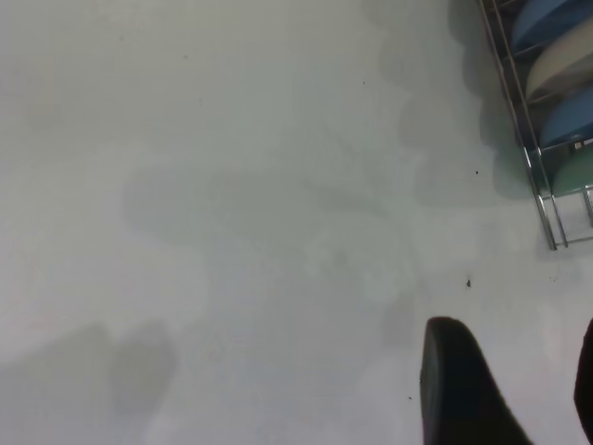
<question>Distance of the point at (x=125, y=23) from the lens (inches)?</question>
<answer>Maybe 9.5 inches.</answer>
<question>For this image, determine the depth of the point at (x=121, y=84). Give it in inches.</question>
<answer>It's 9.2 inches away.</answer>
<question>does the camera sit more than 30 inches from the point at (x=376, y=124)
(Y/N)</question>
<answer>N</answer>
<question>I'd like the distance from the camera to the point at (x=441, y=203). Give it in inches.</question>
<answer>14.4 inches.</answer>
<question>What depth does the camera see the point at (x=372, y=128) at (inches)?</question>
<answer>About 13.1 inches from the camera.</answer>
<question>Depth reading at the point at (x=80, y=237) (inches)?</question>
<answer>Close to 8.4 inches.</answer>
